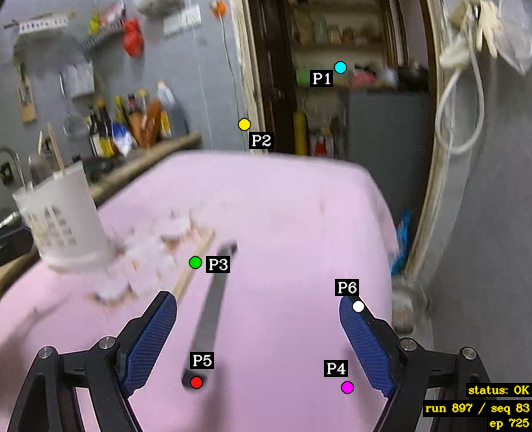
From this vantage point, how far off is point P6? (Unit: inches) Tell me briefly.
Roughly 3.8 in.
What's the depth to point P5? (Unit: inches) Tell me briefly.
Around 5.1 in.
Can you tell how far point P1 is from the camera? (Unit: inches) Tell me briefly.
Somewhere near 66.1 in.
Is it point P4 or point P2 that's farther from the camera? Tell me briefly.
That would be point P2.
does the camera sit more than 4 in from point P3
Yes
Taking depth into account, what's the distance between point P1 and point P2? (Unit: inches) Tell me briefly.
55.8 in or so.
